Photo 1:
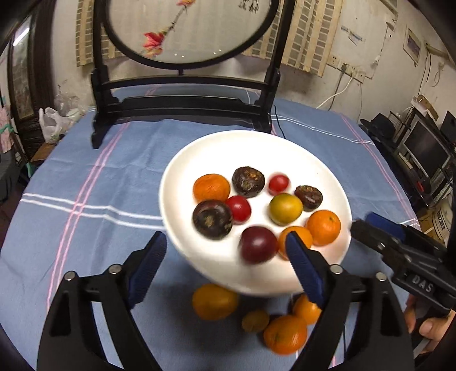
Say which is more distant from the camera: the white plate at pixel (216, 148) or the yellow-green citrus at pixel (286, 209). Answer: white plate
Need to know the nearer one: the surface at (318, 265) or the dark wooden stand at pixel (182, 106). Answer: surface at (318, 265)
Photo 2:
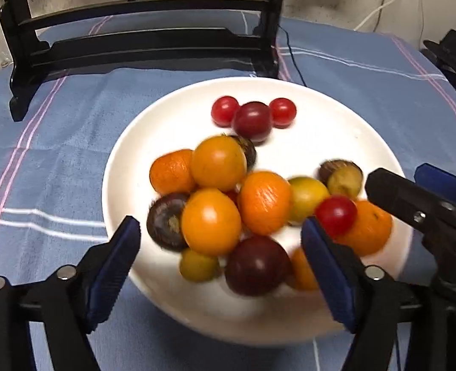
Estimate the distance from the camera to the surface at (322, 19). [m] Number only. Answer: 0.864
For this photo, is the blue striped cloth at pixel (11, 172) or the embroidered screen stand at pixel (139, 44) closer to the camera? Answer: blue striped cloth
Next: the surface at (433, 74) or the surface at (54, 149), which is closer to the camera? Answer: surface at (54, 149)
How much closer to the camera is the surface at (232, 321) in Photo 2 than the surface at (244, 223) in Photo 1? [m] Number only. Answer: 0.059
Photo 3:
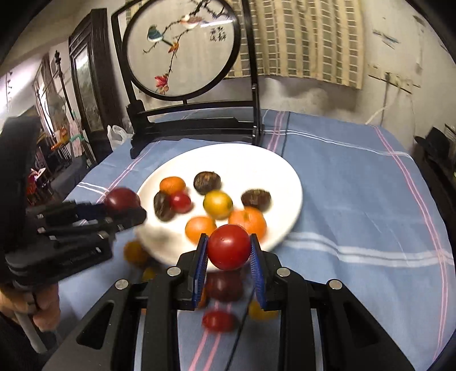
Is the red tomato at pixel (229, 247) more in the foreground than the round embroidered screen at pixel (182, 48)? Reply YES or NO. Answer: YES.
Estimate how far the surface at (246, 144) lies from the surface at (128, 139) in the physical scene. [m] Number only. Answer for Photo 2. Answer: 0.102
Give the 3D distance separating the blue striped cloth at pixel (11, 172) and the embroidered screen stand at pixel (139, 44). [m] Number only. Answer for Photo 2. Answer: 0.218
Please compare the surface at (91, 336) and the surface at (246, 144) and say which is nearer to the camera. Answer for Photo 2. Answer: surface at (91, 336)
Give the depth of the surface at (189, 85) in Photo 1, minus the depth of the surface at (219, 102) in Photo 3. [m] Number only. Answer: 0.128
